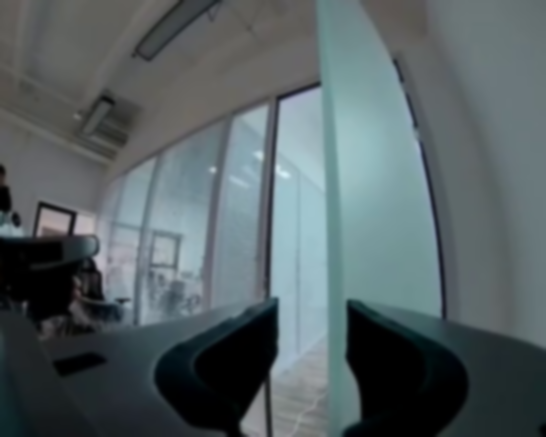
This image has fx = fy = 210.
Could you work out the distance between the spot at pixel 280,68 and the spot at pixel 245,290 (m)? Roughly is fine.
1.6 meters or so.
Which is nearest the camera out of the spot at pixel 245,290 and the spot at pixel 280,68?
Pretty sure it's the spot at pixel 245,290.
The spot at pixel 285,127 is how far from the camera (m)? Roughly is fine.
Around 1.3 meters.
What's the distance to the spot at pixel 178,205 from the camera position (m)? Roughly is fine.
It's 1.8 meters away.
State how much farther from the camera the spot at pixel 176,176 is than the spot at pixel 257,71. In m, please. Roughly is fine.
The spot at pixel 176,176 is 0.3 meters farther back.
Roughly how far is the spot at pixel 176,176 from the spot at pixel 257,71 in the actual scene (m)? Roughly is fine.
I'd say 1.2 meters.
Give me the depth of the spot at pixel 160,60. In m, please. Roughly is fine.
2.3 meters or so.
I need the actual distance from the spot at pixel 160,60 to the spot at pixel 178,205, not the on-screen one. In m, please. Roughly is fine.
It's about 2.2 meters.
